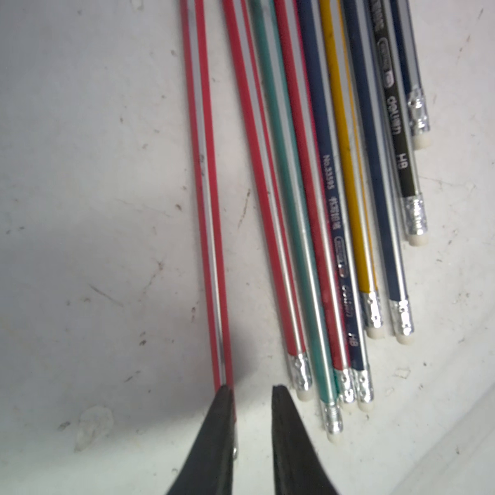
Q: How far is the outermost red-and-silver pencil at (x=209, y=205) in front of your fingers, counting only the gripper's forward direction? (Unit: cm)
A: 3.1 cm.
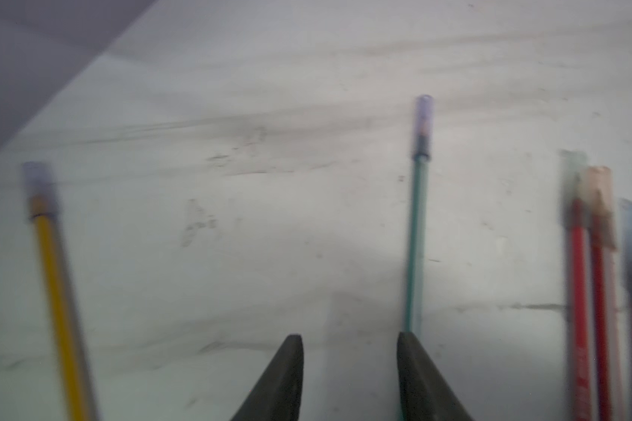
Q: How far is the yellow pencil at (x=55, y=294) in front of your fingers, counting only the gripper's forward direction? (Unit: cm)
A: 4.1 cm.
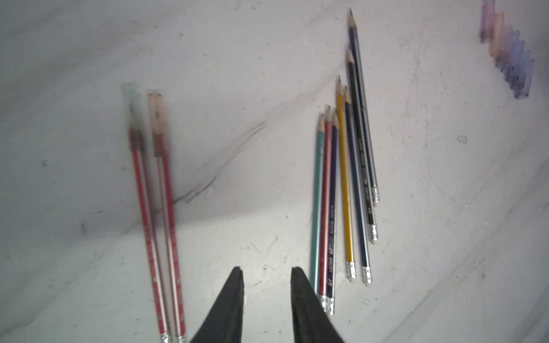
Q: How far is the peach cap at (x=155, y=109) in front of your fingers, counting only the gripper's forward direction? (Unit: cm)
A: 9.9 cm.
